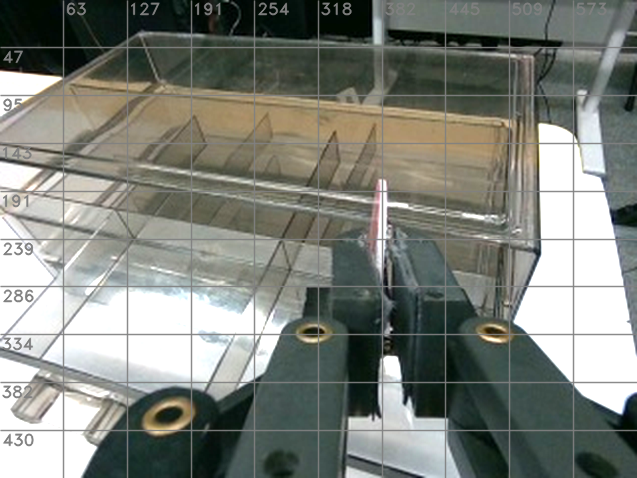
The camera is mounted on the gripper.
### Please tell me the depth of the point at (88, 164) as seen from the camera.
17.4 cm

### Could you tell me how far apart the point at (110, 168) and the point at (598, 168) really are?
138.7 cm

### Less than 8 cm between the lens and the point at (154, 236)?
No

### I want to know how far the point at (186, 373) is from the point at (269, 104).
16.1 cm

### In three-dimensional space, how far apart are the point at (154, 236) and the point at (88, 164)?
3.7 cm

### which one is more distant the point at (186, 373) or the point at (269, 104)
The point at (269, 104)

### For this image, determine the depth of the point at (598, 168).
121.2 cm

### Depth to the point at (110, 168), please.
17.0 cm

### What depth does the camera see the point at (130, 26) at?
139.3 cm

